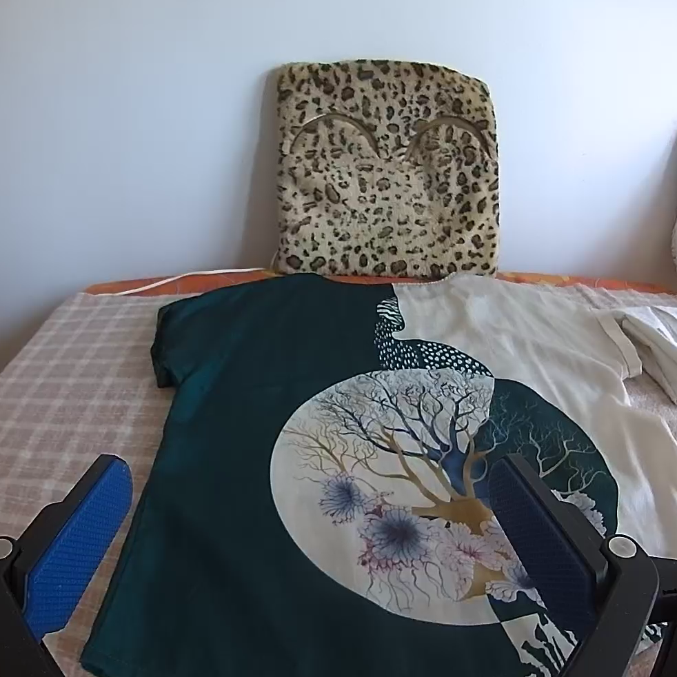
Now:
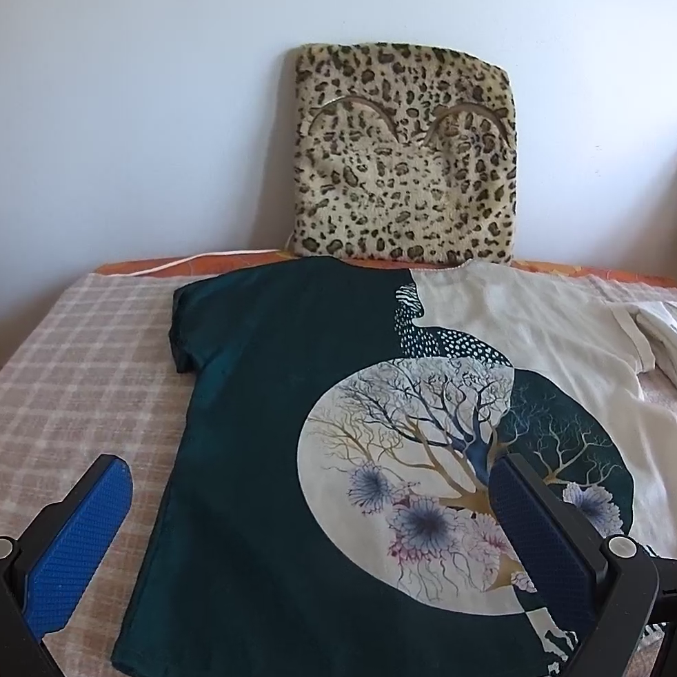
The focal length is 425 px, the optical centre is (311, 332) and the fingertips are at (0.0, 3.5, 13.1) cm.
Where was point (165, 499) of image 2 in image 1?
[140, 508]
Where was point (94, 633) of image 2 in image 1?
[67, 635]
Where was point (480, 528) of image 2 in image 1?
[454, 537]
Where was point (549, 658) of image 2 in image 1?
[526, 670]
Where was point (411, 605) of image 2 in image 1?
[381, 614]
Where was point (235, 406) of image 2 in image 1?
[212, 419]
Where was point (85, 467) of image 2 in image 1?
[78, 472]
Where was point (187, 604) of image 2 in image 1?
[157, 609]
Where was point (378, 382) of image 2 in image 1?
[356, 394]
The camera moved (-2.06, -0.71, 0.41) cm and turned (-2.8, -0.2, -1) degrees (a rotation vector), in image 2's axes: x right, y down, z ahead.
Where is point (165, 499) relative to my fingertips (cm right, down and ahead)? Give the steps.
Same point in image 1: (140, 508)
Lens distortion: too large to triangulate
Depth by eye ≈ 26.6 cm
Right of the camera ≈ -10.1 cm
Down from the camera ≈ 11.6 cm
Offset = (right, down, depth) − fingertips = (-10.1, 11.6, 26.6) − (0.0, 3.5, 13.1) = (-10.1, 8.1, 13.5) cm
Would closing now pinch that exact spot? no
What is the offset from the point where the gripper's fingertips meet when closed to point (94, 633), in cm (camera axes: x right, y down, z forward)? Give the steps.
Same point in image 1: (67, 635)
Lens distortion: too large to triangulate
Depth by eye ≈ 18.2 cm
Right of the camera ≈ -13.1 cm
Down from the camera ≈ 18.0 cm
Offset = (right, down, depth) − fingertips = (-13.1, 18.0, 18.2) − (0.0, 3.5, 13.1) = (-13.1, 14.5, 5.1) cm
Would closing now pinch that exact spot? no
